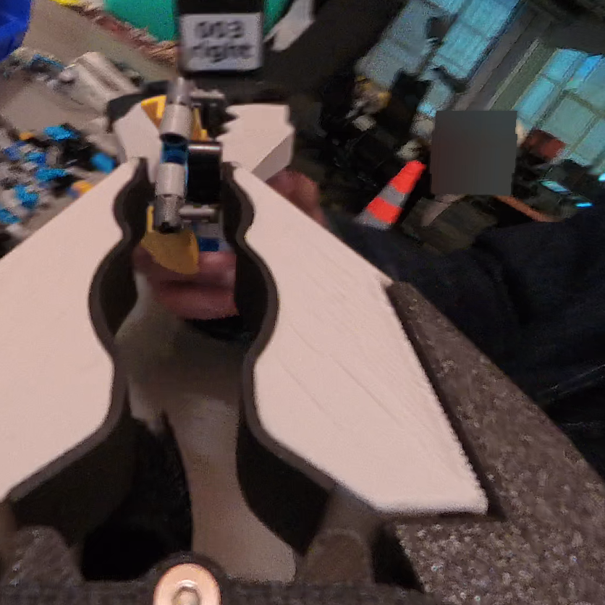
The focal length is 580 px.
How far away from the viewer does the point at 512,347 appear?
438 millimetres

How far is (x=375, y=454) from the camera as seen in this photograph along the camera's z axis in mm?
75

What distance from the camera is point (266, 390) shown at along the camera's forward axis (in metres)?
0.08

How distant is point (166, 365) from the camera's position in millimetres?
327

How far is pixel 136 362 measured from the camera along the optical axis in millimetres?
312

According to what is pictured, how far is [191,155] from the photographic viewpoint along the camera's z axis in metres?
0.13

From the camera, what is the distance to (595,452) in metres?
0.38

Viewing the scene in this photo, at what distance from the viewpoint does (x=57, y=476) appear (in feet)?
0.21

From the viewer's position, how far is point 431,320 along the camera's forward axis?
0.310 ft

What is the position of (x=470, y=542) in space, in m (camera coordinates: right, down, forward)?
(0.016, 0.024, 0.068)
